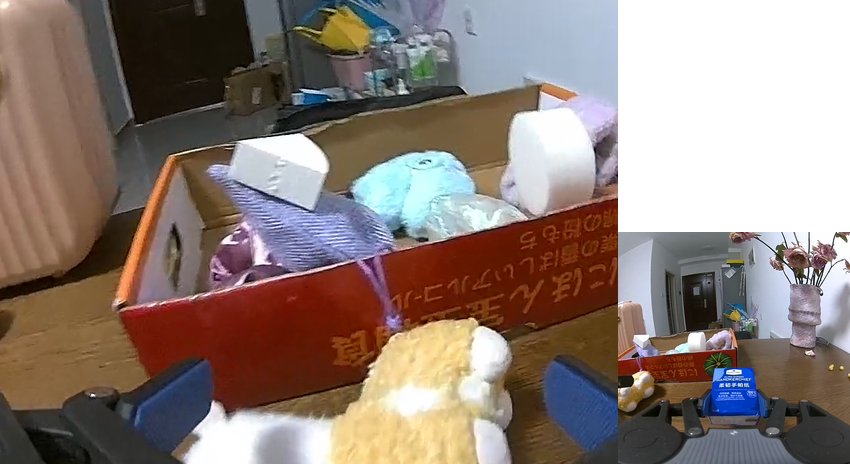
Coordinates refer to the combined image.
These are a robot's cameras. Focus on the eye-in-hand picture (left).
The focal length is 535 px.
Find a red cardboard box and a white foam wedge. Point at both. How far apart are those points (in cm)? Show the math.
Red cardboard box: pixel (526, 280), depth: about 24.9 cm
White foam wedge: pixel (280, 170), depth: about 24.2 cm
Offset across the image: about 12.7 cm
Depth offset = 24.9 - 24.2 = 0.7 cm
Straight-line distance = sqrt(offset across the image^2 + depth offset^2) = sqrt(12.7^2 + 0.7^2) = 12.7 cm
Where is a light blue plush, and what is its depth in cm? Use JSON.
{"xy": [412, 187], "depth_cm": 37.6}
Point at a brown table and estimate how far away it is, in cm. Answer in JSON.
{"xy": [48, 345], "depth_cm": 30.8}
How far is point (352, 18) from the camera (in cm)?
243.0
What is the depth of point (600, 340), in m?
0.26
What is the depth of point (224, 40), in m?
4.34
